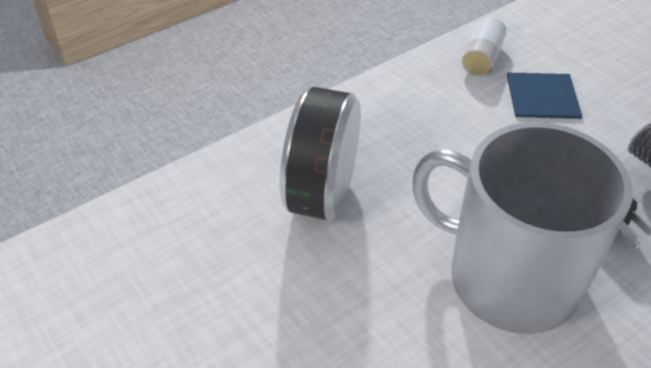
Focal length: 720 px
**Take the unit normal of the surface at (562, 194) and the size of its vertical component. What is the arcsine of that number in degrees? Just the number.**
1

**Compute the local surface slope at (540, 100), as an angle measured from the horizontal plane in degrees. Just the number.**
0

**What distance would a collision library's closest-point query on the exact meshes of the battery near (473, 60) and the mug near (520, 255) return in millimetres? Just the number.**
157

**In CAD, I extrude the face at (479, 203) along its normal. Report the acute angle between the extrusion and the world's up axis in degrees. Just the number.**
89

